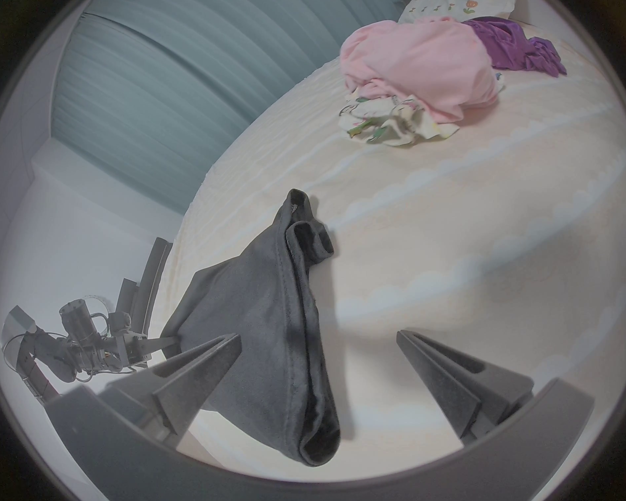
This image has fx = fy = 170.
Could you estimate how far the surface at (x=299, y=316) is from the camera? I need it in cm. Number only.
12.2
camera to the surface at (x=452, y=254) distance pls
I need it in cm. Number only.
9.0
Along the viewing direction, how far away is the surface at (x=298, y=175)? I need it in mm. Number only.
237
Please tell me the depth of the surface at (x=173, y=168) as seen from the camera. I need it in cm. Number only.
144.2
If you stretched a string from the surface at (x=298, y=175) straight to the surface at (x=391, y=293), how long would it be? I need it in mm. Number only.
203
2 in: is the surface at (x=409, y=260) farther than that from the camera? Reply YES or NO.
YES.
